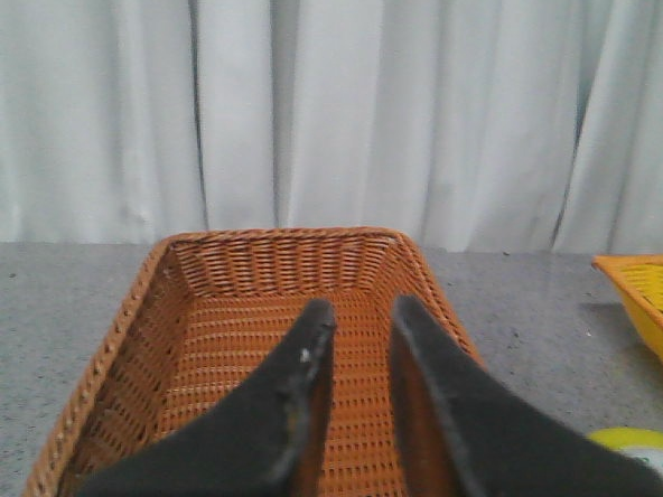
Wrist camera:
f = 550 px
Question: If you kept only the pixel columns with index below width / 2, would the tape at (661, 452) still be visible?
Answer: no

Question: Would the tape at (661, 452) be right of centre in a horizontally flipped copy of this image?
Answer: no

